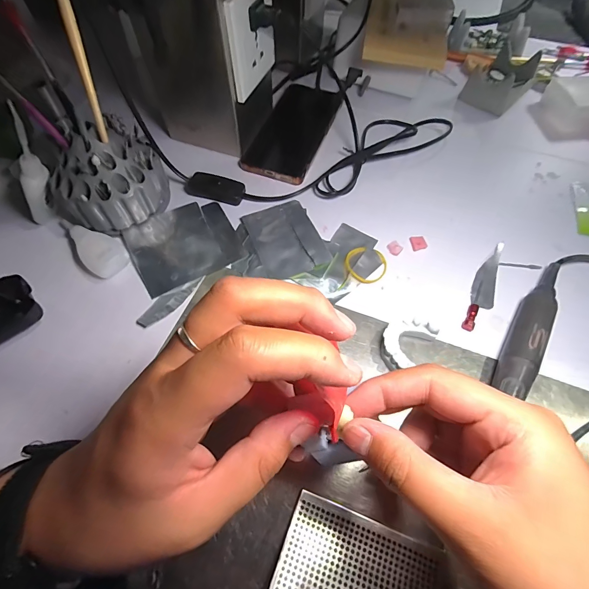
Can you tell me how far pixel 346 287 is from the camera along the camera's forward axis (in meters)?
0.328

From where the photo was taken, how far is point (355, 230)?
365 millimetres

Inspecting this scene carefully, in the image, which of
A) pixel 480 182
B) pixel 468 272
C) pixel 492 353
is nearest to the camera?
pixel 492 353

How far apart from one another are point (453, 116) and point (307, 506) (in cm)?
49.1

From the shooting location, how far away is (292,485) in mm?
248

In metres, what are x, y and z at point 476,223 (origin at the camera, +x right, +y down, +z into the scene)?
(0.194, -0.075, 0.367)

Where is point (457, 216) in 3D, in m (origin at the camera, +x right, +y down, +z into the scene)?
(0.177, -0.084, 0.374)

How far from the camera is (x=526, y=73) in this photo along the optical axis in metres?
0.476

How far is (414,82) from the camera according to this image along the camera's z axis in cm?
47.8

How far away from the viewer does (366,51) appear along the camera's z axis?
15.60 inches

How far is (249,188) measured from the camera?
0.389 m

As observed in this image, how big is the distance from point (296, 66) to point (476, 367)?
47.2cm

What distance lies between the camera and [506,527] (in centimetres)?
12.9

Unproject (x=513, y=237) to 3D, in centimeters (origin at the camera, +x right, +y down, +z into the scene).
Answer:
(22.6, -5.9, 35.5)

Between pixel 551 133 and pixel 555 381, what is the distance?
1.119ft

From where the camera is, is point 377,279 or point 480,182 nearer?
point 377,279

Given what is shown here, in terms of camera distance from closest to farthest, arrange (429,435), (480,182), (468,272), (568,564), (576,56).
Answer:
(568,564) < (429,435) < (468,272) < (480,182) < (576,56)

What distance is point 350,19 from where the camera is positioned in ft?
1.444

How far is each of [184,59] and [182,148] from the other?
0.329 ft

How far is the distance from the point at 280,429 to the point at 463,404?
0.086 meters

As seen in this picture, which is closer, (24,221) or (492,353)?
(492,353)

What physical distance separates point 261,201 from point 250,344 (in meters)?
0.288

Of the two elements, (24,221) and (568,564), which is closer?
(568,564)
